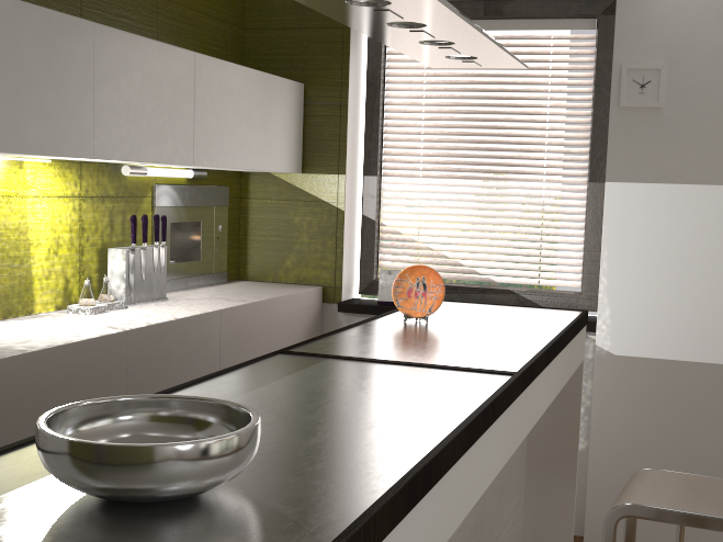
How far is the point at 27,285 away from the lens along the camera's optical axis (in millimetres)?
3436

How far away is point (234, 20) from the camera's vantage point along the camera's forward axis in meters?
4.75

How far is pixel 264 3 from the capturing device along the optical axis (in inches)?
189

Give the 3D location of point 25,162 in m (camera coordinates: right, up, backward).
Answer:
(-1.14, 0.37, -3.39)

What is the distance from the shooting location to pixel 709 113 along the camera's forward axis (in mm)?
4047

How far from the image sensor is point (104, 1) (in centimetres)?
376

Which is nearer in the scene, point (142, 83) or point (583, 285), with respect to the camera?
point (142, 83)

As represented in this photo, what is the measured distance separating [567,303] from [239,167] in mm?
1654

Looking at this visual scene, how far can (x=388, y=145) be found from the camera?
4.86 m

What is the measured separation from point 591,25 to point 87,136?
8.00 ft

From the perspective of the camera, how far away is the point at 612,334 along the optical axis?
4.24 meters

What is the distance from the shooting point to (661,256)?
4.15 metres

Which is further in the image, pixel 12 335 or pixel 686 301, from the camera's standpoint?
pixel 686 301

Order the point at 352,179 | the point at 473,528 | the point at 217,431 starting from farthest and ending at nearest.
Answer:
1. the point at 352,179
2. the point at 473,528
3. the point at 217,431

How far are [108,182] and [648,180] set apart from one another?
224 cm

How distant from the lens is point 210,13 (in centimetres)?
453

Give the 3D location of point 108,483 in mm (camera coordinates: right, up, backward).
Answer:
(-327, -275, -1272)

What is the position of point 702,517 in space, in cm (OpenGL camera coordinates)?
(91, -66, -255)

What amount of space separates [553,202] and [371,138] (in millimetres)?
955

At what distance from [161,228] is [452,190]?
150 cm

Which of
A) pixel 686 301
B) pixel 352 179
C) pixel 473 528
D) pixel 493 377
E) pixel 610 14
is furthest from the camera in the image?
pixel 352 179

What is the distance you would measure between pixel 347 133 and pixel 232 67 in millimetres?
834

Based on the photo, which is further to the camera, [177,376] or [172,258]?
[172,258]
